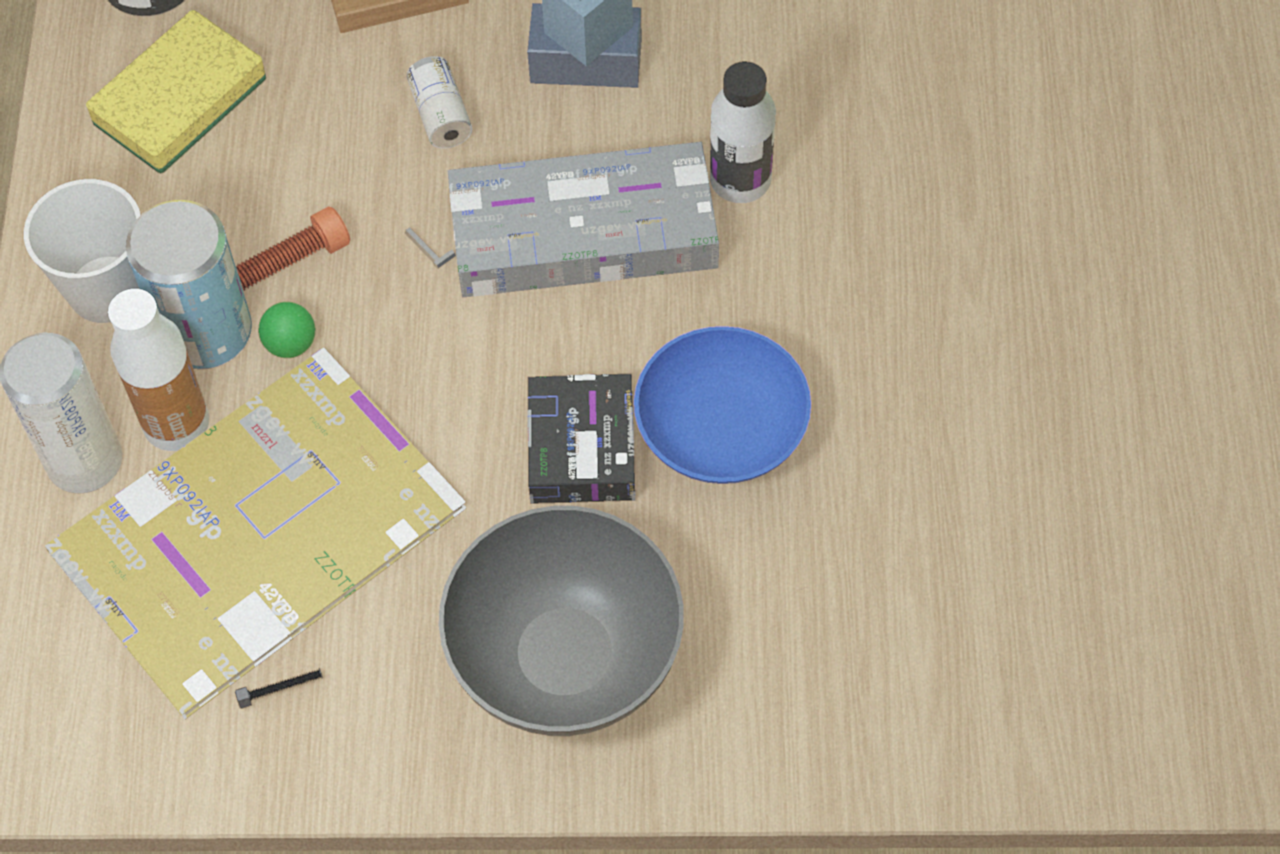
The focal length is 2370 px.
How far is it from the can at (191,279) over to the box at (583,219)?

28cm

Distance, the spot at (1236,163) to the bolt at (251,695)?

80cm

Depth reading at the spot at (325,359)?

166cm

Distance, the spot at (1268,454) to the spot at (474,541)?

55cm

